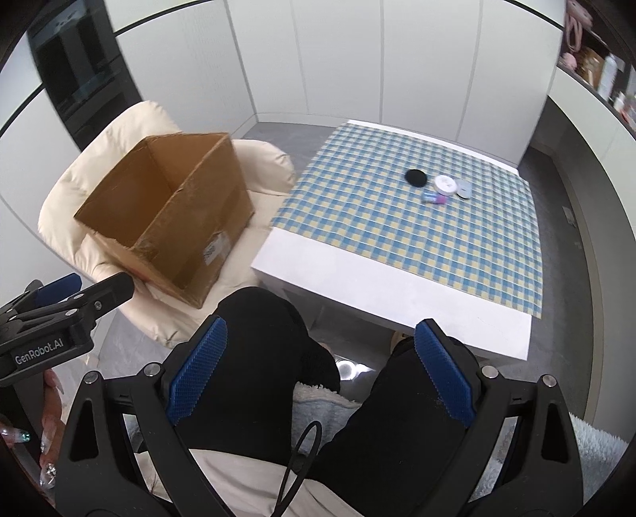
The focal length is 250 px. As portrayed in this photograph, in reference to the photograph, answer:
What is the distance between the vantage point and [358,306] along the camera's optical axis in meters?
0.383

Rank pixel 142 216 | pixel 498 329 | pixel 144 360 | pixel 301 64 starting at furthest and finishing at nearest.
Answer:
pixel 301 64
pixel 144 360
pixel 142 216
pixel 498 329

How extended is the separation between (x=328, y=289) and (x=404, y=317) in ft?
0.438

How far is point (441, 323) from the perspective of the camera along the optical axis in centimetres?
35.0

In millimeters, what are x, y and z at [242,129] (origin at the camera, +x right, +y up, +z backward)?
(-530, 838, -1486)

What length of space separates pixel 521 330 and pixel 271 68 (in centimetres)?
167.4

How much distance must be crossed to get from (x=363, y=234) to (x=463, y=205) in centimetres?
24.4

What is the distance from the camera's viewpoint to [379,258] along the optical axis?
1.388 feet

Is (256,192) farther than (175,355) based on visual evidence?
Yes

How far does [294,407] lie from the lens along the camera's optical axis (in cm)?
30.6

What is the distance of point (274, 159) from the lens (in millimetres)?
528

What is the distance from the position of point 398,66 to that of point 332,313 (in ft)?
3.997

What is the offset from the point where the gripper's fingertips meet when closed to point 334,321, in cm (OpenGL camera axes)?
(5.5, -21.4, -72.1)

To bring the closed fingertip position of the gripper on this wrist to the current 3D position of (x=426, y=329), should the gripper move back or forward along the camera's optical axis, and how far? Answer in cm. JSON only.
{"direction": "back", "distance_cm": 3.2}

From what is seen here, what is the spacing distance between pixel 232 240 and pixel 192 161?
213 mm

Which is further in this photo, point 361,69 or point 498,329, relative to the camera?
point 361,69

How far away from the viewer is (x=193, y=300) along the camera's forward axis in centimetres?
42.1

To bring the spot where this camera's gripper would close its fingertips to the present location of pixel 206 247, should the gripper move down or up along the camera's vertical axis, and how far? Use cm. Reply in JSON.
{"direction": "up", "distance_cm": 4.5}

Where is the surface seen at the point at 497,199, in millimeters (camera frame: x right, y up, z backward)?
(427, 124, -467)

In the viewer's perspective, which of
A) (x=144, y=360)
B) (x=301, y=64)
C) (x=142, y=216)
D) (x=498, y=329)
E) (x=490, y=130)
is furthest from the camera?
(x=301, y=64)

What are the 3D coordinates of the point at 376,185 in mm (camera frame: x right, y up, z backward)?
(125, 143, -514)

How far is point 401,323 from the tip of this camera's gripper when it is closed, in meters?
0.275

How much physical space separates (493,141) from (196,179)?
1.466 metres

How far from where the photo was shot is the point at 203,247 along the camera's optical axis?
1.344 ft

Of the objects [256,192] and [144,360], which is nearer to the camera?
[256,192]

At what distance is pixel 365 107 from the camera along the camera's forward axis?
4.058ft

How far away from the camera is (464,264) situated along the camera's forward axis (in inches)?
15.63
